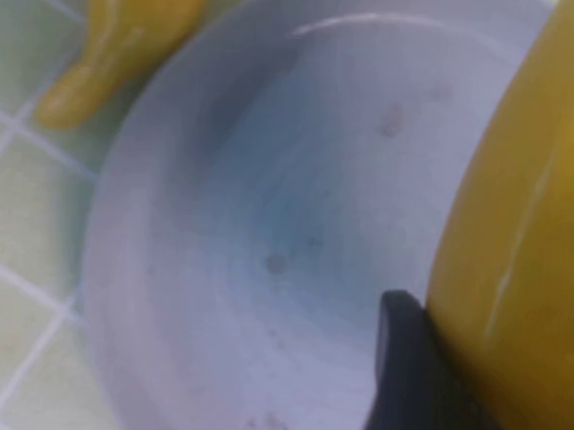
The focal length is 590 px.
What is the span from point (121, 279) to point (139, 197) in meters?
0.030

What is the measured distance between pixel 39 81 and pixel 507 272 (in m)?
0.187

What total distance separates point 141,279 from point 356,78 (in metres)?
0.110

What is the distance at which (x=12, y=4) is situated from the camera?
0.724 feet

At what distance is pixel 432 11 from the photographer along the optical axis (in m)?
0.233

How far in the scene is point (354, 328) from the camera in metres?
0.223

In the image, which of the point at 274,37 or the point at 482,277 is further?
the point at 274,37

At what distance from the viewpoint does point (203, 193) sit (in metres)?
0.220

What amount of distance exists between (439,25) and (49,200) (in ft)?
0.529

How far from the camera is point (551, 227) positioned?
89mm

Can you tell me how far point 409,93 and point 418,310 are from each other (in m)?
0.141

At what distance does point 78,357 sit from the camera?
0.698ft

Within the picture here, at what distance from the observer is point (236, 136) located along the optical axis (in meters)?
0.222

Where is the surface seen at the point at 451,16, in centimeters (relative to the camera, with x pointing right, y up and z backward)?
(6.4, 7.7, -23.5)

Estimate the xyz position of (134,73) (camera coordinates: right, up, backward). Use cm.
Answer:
(-5.3, 4.9, -20.7)

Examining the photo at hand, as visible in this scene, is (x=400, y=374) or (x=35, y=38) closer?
(x=400, y=374)

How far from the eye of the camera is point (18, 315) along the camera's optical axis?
211 mm

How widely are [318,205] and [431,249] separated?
1.87 inches

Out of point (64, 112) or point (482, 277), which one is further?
point (64, 112)

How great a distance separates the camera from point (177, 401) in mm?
214

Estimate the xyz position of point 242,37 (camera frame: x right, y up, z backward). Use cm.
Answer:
(-1.6, 6.3, -21.4)
